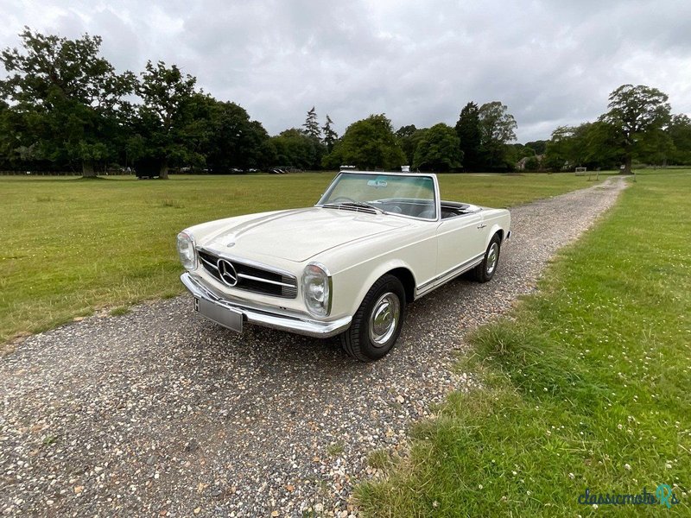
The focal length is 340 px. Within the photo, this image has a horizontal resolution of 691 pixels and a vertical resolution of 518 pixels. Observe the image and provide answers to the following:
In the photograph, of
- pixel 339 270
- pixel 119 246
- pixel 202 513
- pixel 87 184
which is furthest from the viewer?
pixel 87 184

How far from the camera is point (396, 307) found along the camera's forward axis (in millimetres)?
3033

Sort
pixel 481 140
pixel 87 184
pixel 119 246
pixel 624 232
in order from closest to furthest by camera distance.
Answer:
1. pixel 119 246
2. pixel 624 232
3. pixel 87 184
4. pixel 481 140

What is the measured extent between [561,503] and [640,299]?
3.68m

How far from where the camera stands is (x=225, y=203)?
1466 centimetres

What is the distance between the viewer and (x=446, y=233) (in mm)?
3615

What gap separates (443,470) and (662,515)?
1033 mm

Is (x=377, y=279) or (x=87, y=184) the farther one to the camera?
(x=87, y=184)

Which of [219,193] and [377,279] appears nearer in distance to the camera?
[377,279]

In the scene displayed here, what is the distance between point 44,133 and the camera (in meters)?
34.2

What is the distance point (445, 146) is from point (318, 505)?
7118 cm

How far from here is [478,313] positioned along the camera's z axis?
3941mm

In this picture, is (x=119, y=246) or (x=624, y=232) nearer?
(x=119, y=246)

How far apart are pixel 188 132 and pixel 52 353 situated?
142 feet

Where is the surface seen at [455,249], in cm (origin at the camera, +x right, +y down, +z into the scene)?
(124, -10, 384)

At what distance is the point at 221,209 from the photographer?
12.6 metres

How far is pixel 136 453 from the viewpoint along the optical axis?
201 centimetres

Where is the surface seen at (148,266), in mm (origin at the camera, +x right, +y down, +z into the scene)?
(-3175, 118, 5496)

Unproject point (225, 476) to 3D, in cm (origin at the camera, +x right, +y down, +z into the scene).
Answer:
(-66, 120, 188)

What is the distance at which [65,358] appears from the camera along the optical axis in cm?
295

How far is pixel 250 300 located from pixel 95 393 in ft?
4.23

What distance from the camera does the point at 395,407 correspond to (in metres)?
2.40

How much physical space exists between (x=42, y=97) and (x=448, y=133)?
200ft
